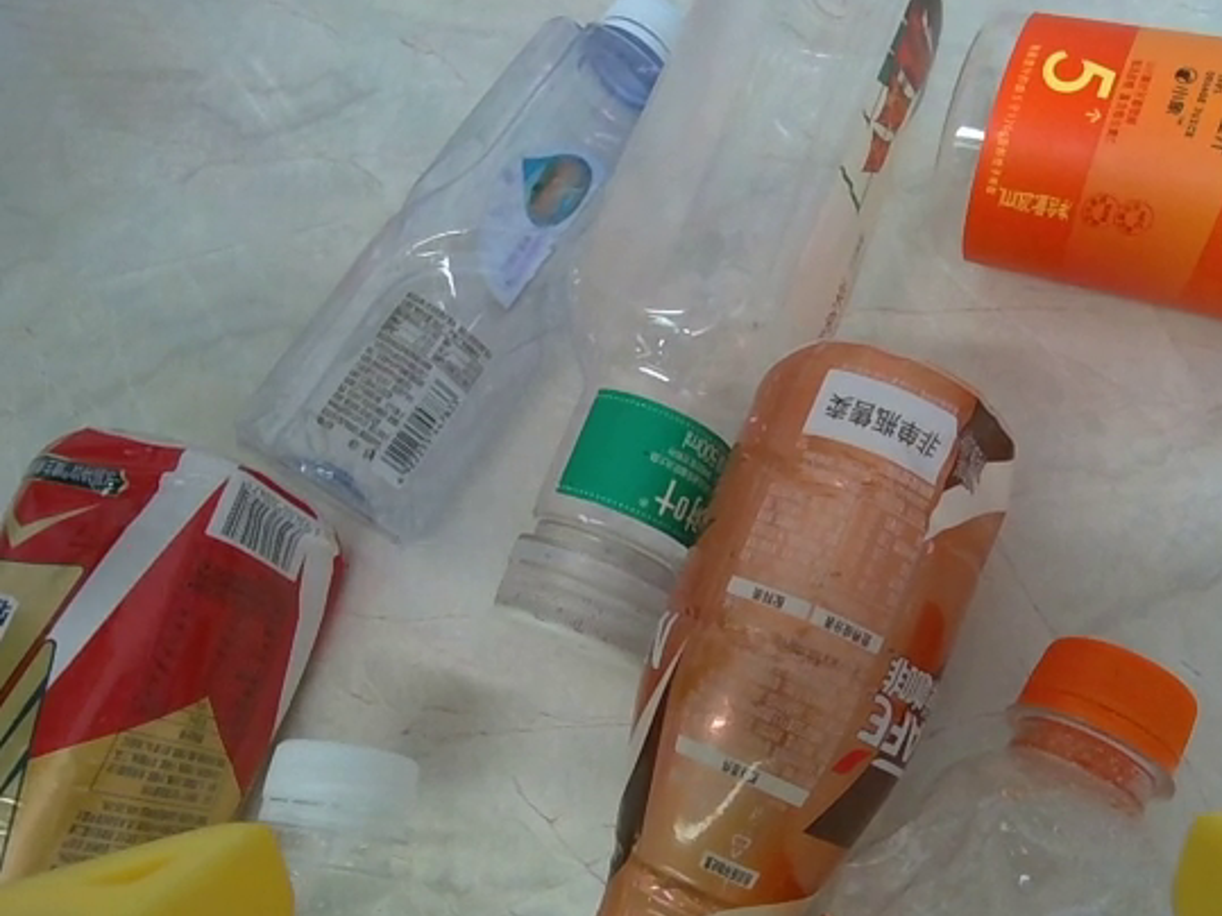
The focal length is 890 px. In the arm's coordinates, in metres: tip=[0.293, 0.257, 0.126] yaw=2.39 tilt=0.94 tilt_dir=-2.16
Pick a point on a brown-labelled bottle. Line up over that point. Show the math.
Brown-labelled bottle: pixel (794, 685)
Going straight down, the gripper lands at: (821, 908)
Error right in the picture ~ -0.001 m
Error up in the picture ~ 0.036 m
Picture right, in the arm's axes = (cos(yaw), sin(yaw)) = (cos(2.39), sin(2.39)) = (-0.731, 0.683)
Picture up, in the arm's axes = (-sin(yaw), cos(yaw)) = (-0.683, -0.731)
Move = error right * picture right + error up * picture up = -0.001 * (-0.731, 0.683) + 0.036 * (-0.683, -0.731) = (-0.024, -0.027) m
Target = tip + move = (0.293, 0.257) + (-0.024, -0.027) = (0.269, 0.230) m
Distance to move = sqrt((-0.024)**2 + (-0.027)**2) = 0.036 m
Lined up before moving (within 0.02 m)? 0.036 >= 0.02, so no
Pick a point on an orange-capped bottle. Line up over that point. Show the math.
Orange-capped bottle: pixel (1021, 867)
Going straight down, the gripper lands at: (821, 908)
Error right in the picture ~ 0.033 m
Error up in the picture ~ 0.005 m
Picture right, in the arm's axes = (cos(yaw), sin(yaw)) = (cos(2.39), sin(2.39)) = (-0.731, 0.683)
Picture up, in the arm's axes = (-sin(yaw), cos(yaw)) = (-0.683, -0.731)
Move = error right * picture right + error up * picture up = 0.033 * (-0.731, 0.683) + 0.005 * (-0.683, -0.731) = (-0.028, 0.019) m
Target = tip + move = (0.293, 0.257) + (-0.028, 0.019) = (0.265, 0.276) m
Distance to move = sqrt((-0.028)**2 + 0.019**2) = 0.034 m
Lined up before moving (within 0.02 m)? 0.034 >= 0.02, so no
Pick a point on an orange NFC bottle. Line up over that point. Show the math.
Orange NFC bottle: pixel (1180, 164)
Going straight down, the gripper lands at: (821, 908)
Error right in the picture ~ 0.087 m
Error up in the picture ~ 0.140 m
Picture right, in the arm's axes = (cos(yaw), sin(yaw)) = (cos(2.39), sin(2.39)) = (-0.731, 0.683)
Picture up, in the arm's axes = (-sin(yaw), cos(yaw)) = (-0.683, -0.731)
Move = error right * picture right + error up * picture up = 0.087 * (-0.731, 0.683) + 0.140 * (-0.683, -0.731) = (-0.159, -0.043) m
Target = tip + move = (0.293, 0.257) + (-0.159, -0.043) = (0.134, 0.214) m
Distance to move = sqrt((-0.159)**2 + (-0.043)**2) = 0.165 m
Lined up before moving (within 0.02 m)? 0.165 >= 0.02, so no
